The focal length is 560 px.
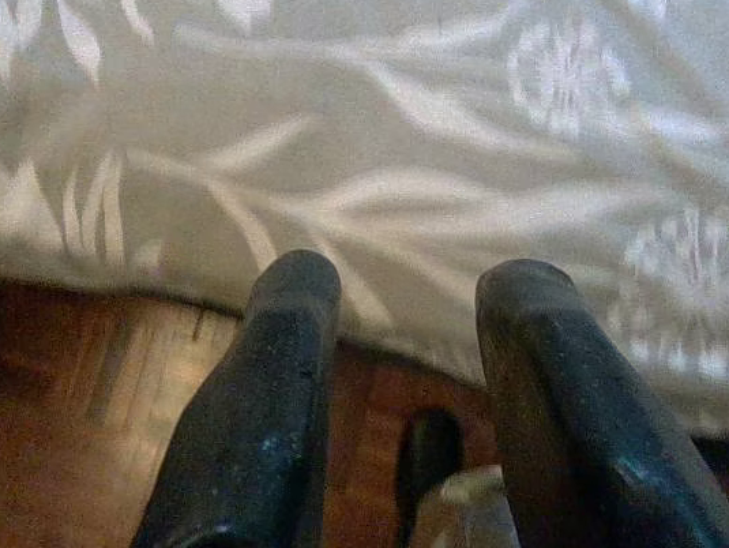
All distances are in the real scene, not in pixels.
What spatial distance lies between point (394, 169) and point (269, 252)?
0.06m

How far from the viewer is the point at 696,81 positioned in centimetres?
22.0

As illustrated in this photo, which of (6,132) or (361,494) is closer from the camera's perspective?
(6,132)

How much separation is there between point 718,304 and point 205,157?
0.714 ft

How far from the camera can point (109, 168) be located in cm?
23.0

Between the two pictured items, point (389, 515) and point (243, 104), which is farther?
point (389, 515)

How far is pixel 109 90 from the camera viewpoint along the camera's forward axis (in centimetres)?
22.6

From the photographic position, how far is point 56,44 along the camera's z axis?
0.737 ft

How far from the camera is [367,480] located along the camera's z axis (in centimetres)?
61.6

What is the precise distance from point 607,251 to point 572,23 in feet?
0.32

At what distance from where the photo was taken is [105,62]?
0.738ft

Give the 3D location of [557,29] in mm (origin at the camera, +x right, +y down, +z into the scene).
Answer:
(80, -102, 223)

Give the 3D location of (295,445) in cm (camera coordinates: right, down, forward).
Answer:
(-0.7, 1.8, 5.8)

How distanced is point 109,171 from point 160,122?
0.100 feet

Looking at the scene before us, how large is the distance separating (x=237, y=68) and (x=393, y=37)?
6.5cm

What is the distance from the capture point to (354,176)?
22.4 centimetres

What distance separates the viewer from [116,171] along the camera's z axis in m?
0.23

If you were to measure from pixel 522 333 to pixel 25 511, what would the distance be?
711mm

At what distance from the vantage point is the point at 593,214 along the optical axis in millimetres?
218

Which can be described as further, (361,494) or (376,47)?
(361,494)

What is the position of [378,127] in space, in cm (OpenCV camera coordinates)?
(0.5, -5.9, 22.2)
